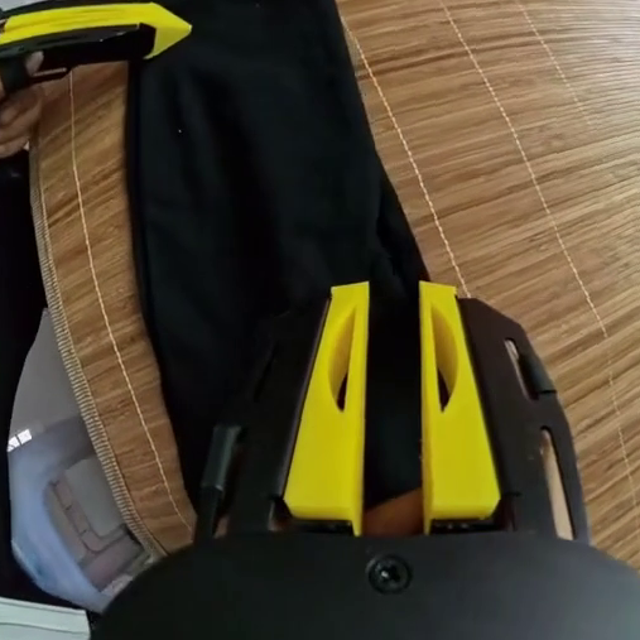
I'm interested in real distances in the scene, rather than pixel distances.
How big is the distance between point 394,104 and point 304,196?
9.5cm

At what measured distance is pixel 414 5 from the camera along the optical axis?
0.210 meters

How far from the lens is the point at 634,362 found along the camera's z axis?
192 millimetres

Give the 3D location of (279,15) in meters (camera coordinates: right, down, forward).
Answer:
(-0.043, -0.227, 0.210)

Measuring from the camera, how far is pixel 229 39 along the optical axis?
0.218 meters

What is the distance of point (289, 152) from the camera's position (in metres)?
0.210

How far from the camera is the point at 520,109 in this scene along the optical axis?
0.662 ft

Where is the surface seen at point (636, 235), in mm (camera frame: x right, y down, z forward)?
(236, -64, 190)

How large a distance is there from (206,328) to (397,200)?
0.472ft

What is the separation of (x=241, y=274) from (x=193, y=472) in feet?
0.444

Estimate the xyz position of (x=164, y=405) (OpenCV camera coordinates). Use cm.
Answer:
(-10.9, 5.9, 23.5)

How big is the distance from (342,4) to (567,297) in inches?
11.37

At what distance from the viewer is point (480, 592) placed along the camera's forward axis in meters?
0.040

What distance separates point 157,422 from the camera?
23.6 cm

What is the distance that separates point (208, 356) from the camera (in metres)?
0.218

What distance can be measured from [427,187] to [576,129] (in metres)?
0.136

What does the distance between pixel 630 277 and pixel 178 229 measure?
323 millimetres

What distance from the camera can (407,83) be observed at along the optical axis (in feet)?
0.698
